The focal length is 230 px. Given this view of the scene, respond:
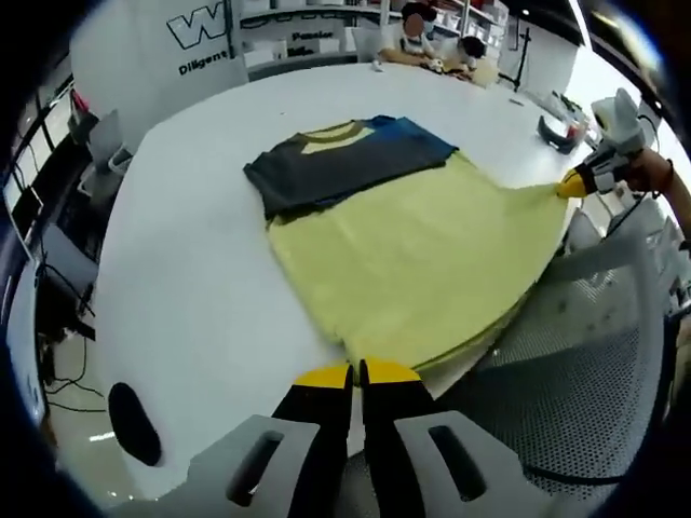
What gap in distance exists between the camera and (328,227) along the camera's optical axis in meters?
0.25

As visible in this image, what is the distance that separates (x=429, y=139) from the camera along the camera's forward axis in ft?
1.22

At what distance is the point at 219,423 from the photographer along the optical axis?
0.14 m

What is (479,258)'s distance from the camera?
0.740 ft

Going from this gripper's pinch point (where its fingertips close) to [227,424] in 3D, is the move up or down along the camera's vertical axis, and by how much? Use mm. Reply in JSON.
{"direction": "down", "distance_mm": 101}

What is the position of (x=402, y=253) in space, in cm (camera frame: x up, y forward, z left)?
(0.6, 23.6, -5.4)

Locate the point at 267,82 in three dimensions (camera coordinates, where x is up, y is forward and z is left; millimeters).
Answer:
(731, 692, 346)

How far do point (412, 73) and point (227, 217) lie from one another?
1.09 meters

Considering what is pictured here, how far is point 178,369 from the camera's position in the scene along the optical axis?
0.545 feet

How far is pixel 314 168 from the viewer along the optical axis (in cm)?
31.2

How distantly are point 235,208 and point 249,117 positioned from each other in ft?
1.18

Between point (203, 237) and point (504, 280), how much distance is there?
0.36 m

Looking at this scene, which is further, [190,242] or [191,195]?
[191,195]

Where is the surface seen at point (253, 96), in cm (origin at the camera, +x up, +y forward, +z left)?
(54.9, 57.8, 33.0)

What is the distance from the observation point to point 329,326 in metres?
0.20

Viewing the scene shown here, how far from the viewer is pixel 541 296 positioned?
20.6 cm

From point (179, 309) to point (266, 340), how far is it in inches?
4.62

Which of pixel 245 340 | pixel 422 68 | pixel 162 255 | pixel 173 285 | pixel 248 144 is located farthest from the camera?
pixel 422 68

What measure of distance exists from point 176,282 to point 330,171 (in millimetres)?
257

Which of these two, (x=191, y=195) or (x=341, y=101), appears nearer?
(x=191, y=195)

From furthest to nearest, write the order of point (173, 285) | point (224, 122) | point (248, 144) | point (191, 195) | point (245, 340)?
point (224, 122), point (248, 144), point (191, 195), point (173, 285), point (245, 340)

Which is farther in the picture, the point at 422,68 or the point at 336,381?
the point at 422,68

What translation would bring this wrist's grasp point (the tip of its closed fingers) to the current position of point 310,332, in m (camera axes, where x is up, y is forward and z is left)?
(-0.017, 0.074, 0.034)

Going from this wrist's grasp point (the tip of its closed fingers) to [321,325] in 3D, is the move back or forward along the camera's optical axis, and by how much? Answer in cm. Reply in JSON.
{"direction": "forward", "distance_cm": 7.4}

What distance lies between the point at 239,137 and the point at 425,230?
0.42m

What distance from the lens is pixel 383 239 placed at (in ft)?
0.80

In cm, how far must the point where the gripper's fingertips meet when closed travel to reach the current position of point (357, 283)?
9.3
